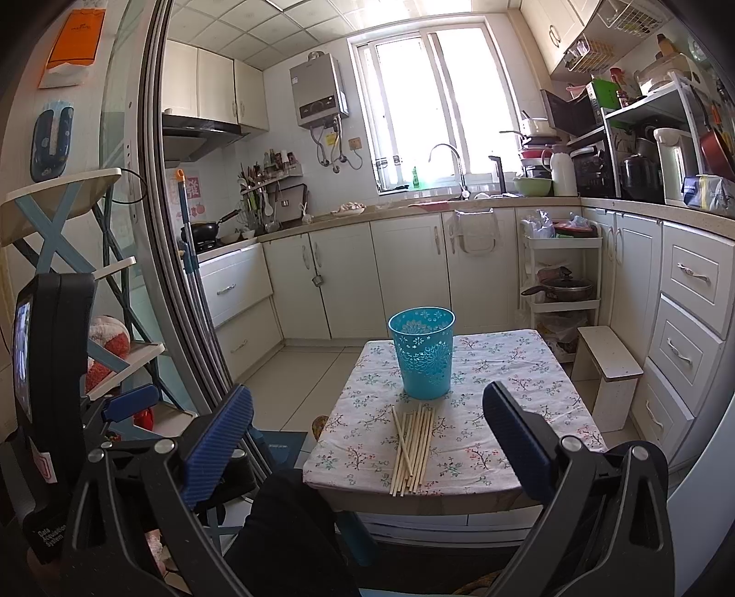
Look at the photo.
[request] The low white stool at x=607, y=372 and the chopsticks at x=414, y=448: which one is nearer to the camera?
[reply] the chopsticks
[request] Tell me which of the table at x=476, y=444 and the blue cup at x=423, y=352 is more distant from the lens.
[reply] the blue cup
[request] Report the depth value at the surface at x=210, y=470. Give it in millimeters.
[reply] 71 millimeters
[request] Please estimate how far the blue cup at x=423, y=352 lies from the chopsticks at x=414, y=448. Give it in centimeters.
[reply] 17 centimeters
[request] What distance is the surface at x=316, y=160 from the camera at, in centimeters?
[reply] 187 centimeters
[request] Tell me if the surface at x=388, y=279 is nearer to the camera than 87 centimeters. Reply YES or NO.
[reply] NO
